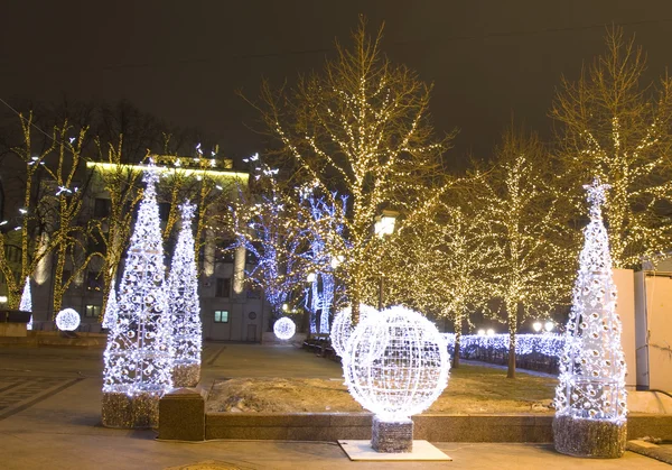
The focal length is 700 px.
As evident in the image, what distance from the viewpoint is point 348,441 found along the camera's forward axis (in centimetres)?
1055

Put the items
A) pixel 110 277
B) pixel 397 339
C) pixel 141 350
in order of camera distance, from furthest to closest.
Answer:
1. pixel 110 277
2. pixel 141 350
3. pixel 397 339

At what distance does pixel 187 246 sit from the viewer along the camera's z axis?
58.9 ft

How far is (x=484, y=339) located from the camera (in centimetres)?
3378

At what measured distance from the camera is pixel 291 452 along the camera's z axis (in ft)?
32.4

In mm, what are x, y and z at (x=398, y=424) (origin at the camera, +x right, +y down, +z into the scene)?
(851, 2593, 9633)

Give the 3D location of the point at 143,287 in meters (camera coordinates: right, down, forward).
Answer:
(-3.27, 0.90, 11.98)

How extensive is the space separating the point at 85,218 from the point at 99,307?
1005 centimetres

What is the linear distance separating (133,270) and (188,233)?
250 inches

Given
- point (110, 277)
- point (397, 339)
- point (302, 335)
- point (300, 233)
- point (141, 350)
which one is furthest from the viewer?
point (302, 335)

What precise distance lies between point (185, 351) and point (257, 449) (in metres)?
7.70

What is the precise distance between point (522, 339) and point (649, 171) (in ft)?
41.7

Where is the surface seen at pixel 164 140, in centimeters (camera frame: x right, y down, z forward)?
(-1017, -556, 4159)

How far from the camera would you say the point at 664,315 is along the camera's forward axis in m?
13.2

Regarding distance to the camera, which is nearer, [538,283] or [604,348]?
[604,348]

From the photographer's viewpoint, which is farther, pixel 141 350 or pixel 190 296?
pixel 190 296

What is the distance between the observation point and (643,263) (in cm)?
2100

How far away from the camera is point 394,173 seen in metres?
17.4

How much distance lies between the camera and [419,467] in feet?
29.8

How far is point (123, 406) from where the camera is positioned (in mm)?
11281

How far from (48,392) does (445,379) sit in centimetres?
1063

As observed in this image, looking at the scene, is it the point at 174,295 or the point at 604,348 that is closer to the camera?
the point at 604,348

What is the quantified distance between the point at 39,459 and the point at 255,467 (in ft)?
8.92
